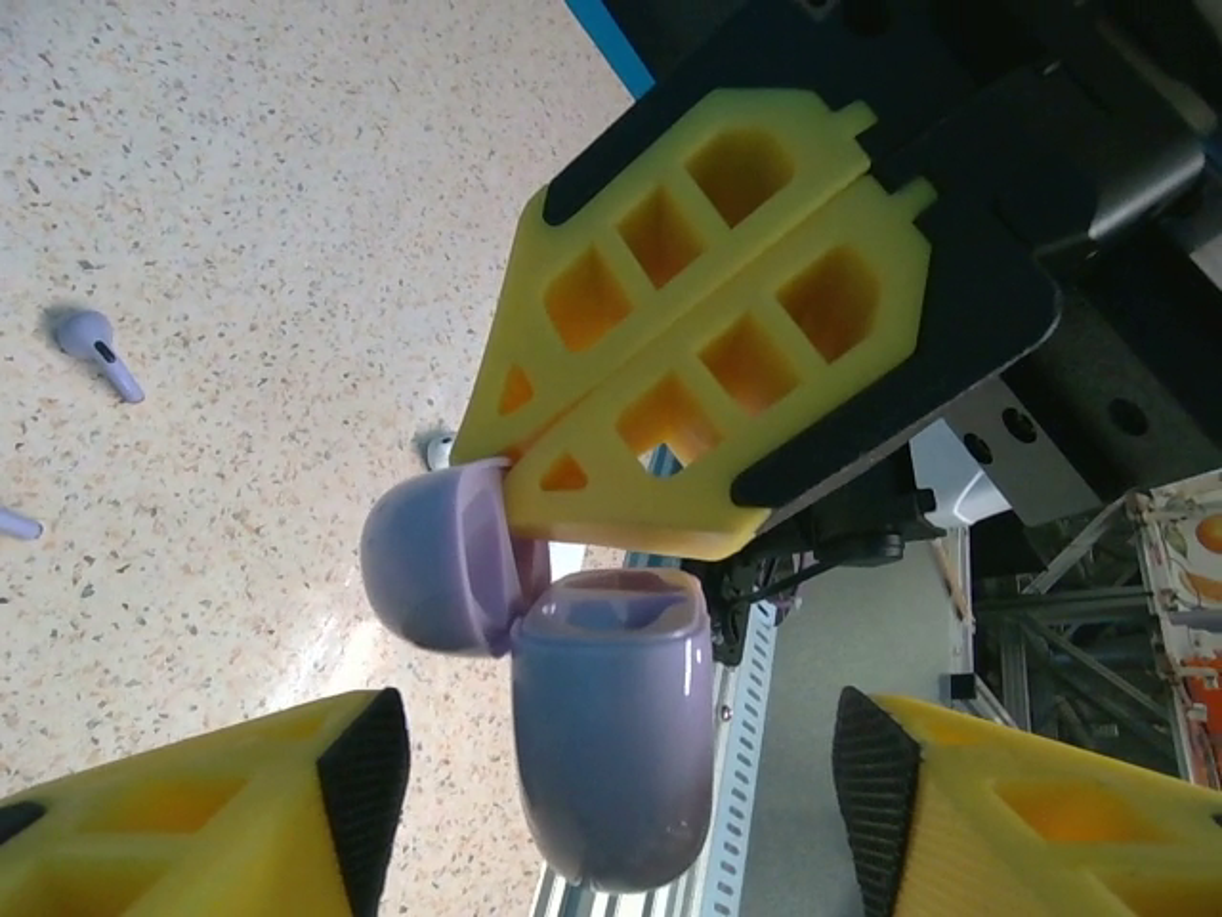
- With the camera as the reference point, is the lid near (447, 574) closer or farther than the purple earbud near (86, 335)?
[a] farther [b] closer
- b
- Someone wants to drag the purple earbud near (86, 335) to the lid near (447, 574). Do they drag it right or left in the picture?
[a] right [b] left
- a
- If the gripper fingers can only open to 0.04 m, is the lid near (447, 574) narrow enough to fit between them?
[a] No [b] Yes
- b
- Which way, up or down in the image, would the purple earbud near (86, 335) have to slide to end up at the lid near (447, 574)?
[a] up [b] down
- b
